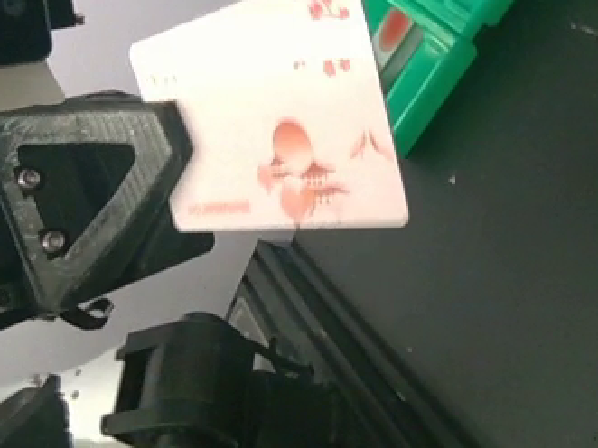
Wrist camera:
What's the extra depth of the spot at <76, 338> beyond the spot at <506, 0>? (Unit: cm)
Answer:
31.5 cm
